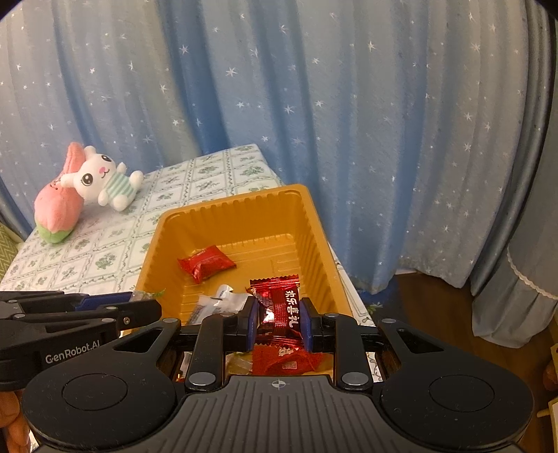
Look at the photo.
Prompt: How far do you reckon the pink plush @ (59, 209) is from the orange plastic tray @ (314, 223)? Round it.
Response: About 53 cm.

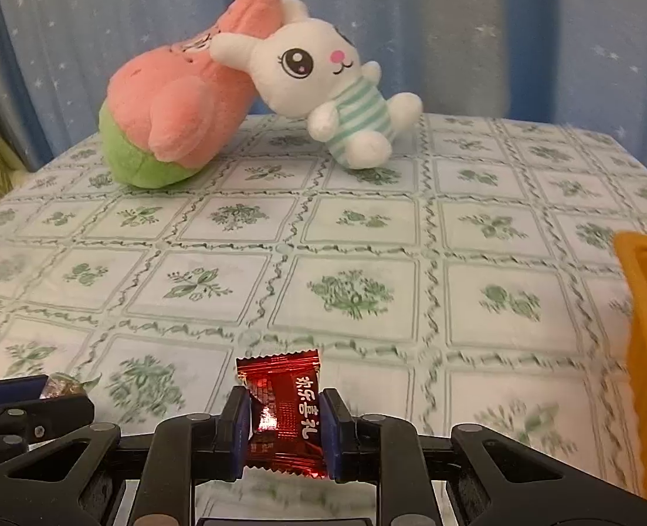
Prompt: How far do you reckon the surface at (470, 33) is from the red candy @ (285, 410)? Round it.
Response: About 53 cm.

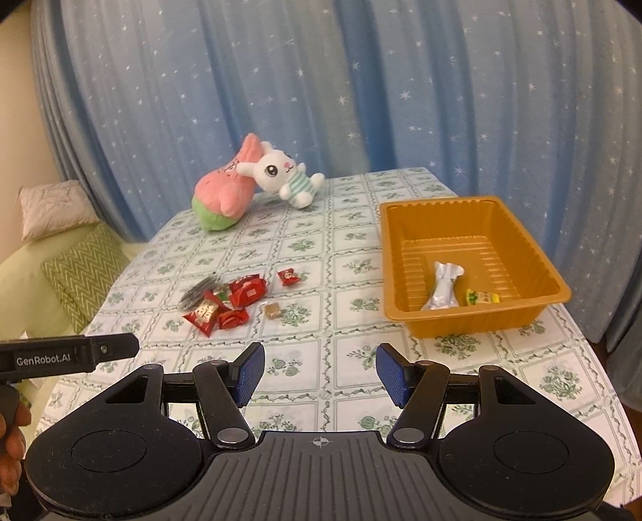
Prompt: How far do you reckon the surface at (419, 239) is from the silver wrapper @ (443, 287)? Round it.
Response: About 16 cm.

